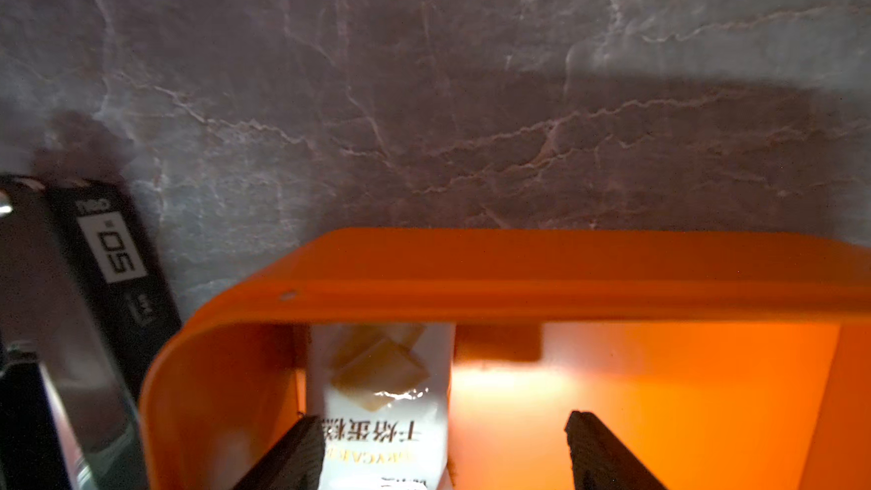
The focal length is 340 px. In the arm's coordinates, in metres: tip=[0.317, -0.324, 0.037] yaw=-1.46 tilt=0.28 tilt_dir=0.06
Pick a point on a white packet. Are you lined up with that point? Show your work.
White packet: at (378, 368)
Spot straight below the gripper: (446, 412)
Error right in the image ≈ -0.020 m
Error up in the image ≈ 0.015 m
Image right, in the arm's axes = (cos(yaw), sin(yaw)) = (cos(-1.46), sin(-1.46)) = (0.111, -0.994)
Image up, in the arm's axes = (-sin(yaw), cos(yaw)) = (0.994, 0.111)
Move = error right × image right + error up × image up = -0.020 × (0.111, -0.994) + 0.015 × (0.994, 0.111) = (0.013, 0.022) m
Target = tip + move = (0.317, -0.324) + (0.013, 0.022) = (0.330, -0.302) m
Length of the move = √(0.013² + 0.022²) = 0.026 m
Lined up (within 0.02 m)? 0.026 ≥ 0.02, so no
